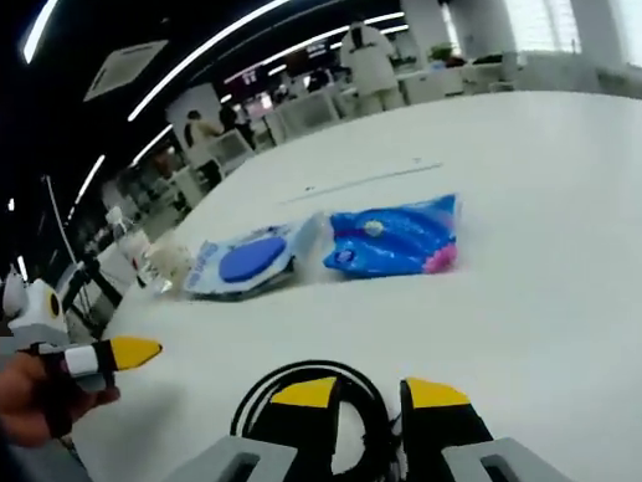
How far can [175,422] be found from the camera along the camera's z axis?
0.18 metres

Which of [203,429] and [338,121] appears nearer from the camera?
[203,429]

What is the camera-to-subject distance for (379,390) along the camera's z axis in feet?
0.49

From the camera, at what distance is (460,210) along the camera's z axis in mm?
258

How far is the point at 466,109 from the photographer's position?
0.58 metres

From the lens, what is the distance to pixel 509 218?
216 mm

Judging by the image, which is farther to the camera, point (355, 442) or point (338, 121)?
point (338, 121)

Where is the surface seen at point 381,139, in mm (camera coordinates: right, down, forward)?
(137, -242, 577)

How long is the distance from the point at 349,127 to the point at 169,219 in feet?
14.45

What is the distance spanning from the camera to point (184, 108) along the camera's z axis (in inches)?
168.83

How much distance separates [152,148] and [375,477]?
5.85 m

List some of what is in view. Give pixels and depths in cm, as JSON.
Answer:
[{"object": "blue packet", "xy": [395, 237], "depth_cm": 24.4}]

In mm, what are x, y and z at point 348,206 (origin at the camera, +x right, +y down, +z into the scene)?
(38, -48, 366)

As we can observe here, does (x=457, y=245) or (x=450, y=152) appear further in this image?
(x=450, y=152)

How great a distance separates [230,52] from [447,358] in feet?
19.22

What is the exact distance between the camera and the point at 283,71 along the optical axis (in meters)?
3.01

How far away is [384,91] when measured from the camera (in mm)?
2402

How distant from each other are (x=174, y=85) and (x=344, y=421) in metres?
5.93
